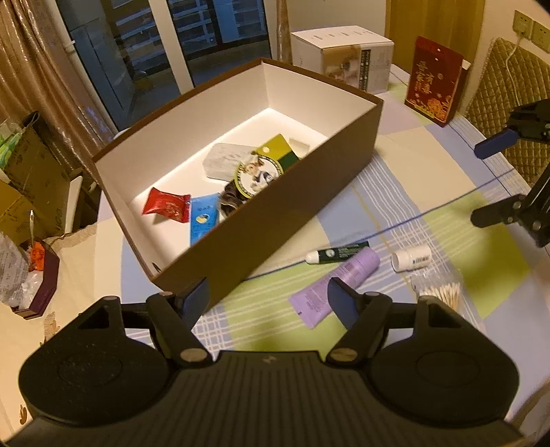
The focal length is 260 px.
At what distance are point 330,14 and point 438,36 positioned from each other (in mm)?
400

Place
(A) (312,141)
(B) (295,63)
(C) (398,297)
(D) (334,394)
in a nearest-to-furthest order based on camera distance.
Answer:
(D) (334,394) → (C) (398,297) → (A) (312,141) → (B) (295,63)

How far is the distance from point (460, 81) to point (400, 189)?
26.1cm

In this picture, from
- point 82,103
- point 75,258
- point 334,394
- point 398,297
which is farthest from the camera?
point 82,103

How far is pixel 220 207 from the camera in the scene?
343 millimetres

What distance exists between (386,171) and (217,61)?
1.57 metres

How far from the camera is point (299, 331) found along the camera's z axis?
252 mm

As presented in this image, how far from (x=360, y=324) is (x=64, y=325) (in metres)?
0.84

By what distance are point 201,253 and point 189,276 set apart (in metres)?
0.03

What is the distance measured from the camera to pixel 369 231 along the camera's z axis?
308mm

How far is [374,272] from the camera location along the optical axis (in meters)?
0.28

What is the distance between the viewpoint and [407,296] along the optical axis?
0.831 feet

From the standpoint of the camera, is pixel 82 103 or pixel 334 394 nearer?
pixel 334 394

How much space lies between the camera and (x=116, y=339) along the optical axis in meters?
0.06

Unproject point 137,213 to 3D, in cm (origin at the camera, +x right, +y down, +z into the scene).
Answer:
(-20.7, -1.0, 36.7)

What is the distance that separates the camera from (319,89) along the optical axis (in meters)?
0.35

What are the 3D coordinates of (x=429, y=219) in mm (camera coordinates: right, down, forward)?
(220, 0, 304)

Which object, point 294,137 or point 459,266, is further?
point 294,137

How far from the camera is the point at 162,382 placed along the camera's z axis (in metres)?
0.05

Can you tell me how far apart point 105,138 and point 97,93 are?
325 mm

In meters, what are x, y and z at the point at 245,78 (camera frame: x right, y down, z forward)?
(-0.041, -0.246, 0.396)

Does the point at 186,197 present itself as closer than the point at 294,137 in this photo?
Yes

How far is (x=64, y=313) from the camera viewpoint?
0.56 m
